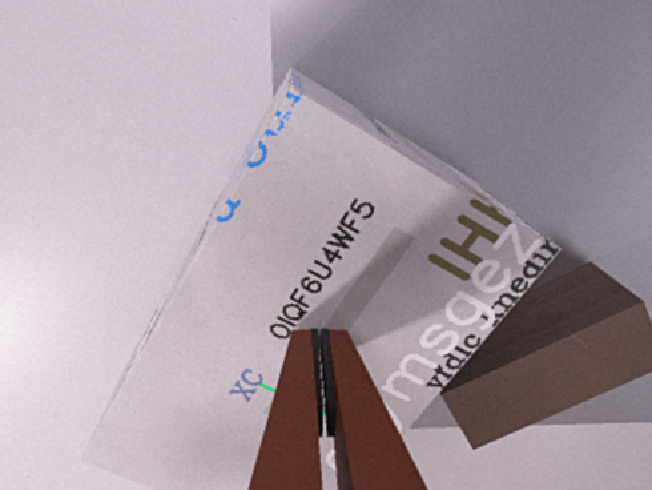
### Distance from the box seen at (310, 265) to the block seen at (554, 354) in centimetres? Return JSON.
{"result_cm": 11.5}

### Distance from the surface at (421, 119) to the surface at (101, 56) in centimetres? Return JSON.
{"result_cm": 12.0}

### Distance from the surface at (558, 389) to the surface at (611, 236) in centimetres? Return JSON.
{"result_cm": 6.9}

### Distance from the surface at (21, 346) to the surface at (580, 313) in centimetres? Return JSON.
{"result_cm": 23.7}

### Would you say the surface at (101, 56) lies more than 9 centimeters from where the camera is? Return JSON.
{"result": true}

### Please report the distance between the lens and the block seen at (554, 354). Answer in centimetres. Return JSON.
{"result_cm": 19.7}

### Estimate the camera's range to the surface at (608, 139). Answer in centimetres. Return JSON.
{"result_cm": 20.0}

